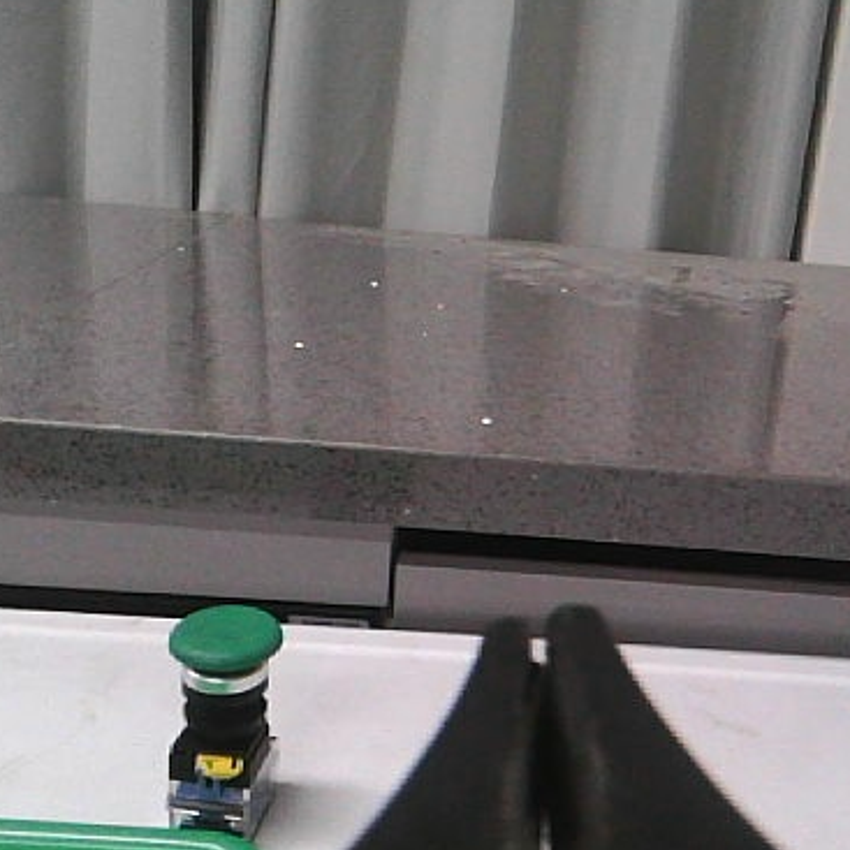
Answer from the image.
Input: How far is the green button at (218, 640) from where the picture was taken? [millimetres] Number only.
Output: 395
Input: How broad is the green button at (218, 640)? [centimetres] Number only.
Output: 4
